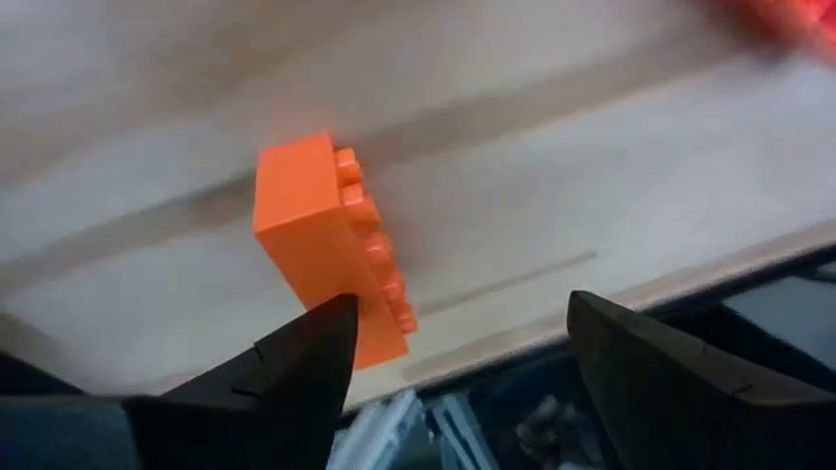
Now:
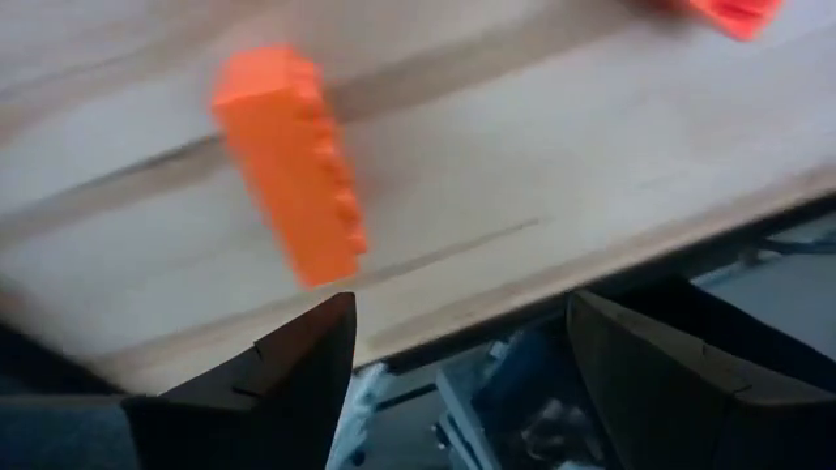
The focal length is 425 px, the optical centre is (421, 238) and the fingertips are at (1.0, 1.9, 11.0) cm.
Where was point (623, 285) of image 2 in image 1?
[665, 313]
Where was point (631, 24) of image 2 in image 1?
[734, 56]
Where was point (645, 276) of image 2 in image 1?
[691, 305]
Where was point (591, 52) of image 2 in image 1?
[678, 88]
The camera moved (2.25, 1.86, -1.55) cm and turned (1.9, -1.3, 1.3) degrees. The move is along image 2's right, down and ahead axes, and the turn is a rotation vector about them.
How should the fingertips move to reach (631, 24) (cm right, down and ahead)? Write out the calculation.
In image 1: (734, 56)
Lens distortion: small
Without the rotation = (734, 56) rotated by (-1.9, 1.3, -1.3) degrees = (741, 62)
Parallax in x = 741 − 631 = 110 px
Pixels from centre = 741 − 421 = 320 px
Depth = (focal length × move right − pixels from centre × move ahead) ÷ parallax = (425 × 2.25 − 320 × (-1.55)) ÷ 110 = (956.25 − (-496)) ÷ 110 = 1452.25 ÷ 110 = 13.2 cm
Right of the camera ≈ 6.6 cm
Down from the camera ≈ -6.8 cm
Offset = (right, down, depth) − fingertips = (6.6, -6.8, 13.2) − (1.0, 1.9, 11.0) = (5.6, -8.7, 2.2) cm
Between the fingers? no
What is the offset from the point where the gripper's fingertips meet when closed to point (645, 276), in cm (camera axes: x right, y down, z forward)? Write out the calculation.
In image 1: (691, 305)
Lens distortion: small
Without the rotation = (691, 305) rotated by (-1.9, 1.3, -1.3) degrees = (708, 314)
Parallax in x = 708 − 645 = 63 px
Pixels from centre = 708 − 421 = 287 px
Depth = (focal length × move right − pixels from centre × move ahead) ÷ parallax = (425 × 2.25 − 287 × (-1.55)) ÷ 63 = (956.25 − (-444.85)) ÷ 63 = 1401.1 ÷ 63 = 22.2 cm
Right of the camera = (x − centre x) × depth ÷ focal length = (645 − 421) × 22.2 ÷ 425 = 11.7 cm
Down from the camera = (y − centre y) × depth ÷ focal length = (276 − 238) × 22.2 ÷ 425 = 2.0 cm
Offset = (right, down, depth) − fingertips = (11.7, 2.0, 22.2) − (1.0, 1.9, 11.0) = (10.7, 0.1, 11.2) cm
Between the fingers? no
